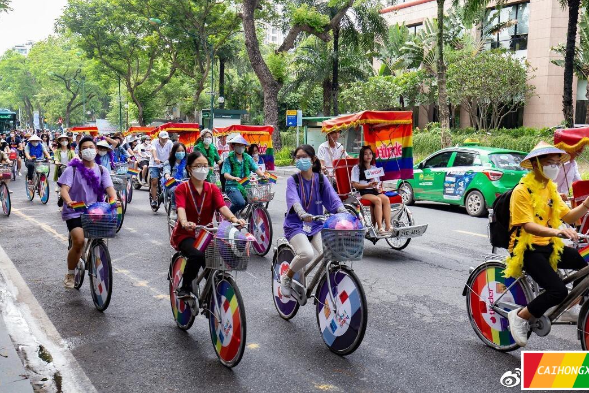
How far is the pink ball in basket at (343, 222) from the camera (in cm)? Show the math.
Opposite edges: (322, 226), (363, 226)
Physical size ≈ 33.3 cm
Size in the image = 363 - 322 = 41 px
Focal length ≈ 560 px
Depth = focal length * physical size / size in the image = 560 * 33.3 / 41 = 454.8 cm
